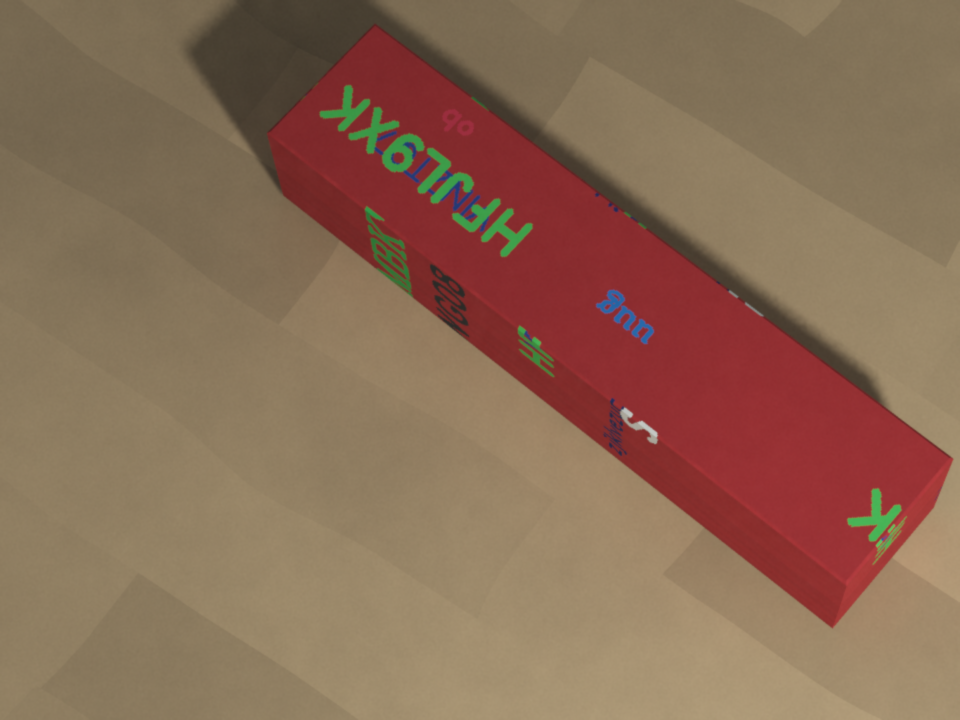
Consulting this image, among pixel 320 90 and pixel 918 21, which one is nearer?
pixel 320 90

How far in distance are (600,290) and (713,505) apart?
0.059 meters

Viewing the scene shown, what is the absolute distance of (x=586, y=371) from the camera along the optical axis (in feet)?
1.980

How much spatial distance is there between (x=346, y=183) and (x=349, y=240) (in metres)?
0.032

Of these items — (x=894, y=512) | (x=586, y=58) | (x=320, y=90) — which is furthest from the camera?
(x=586, y=58)

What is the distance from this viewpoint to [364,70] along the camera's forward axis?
637 millimetres

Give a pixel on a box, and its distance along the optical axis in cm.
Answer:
[608,324], 60.8 cm

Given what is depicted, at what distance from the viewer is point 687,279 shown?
0.611m

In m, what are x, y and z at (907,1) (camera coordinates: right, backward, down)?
(0.117, -0.681, -0.098)

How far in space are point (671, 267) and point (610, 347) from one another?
2.6cm

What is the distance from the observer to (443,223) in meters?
0.620

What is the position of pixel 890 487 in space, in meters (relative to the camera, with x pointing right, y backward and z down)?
(0.097, -0.589, 0.030)

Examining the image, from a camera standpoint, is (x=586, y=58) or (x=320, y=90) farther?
(x=586, y=58)

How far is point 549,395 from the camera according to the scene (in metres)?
0.633

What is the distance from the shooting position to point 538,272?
0.614 meters

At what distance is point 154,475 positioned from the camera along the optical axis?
2.095ft

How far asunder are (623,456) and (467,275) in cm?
6.2

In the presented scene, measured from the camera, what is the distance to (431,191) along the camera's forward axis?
623 millimetres
